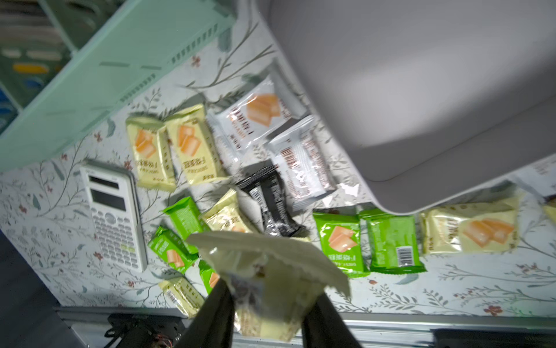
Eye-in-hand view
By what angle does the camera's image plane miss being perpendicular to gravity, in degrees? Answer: 27 deg
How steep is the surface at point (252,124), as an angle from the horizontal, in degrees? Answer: 3 deg
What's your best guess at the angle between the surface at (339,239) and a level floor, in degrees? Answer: 4 deg
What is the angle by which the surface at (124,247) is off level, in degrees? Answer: 1 deg
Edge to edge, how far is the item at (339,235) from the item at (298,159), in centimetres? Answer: 2.1 centimeters
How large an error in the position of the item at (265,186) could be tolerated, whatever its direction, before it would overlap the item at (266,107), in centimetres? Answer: 2.4 centimeters
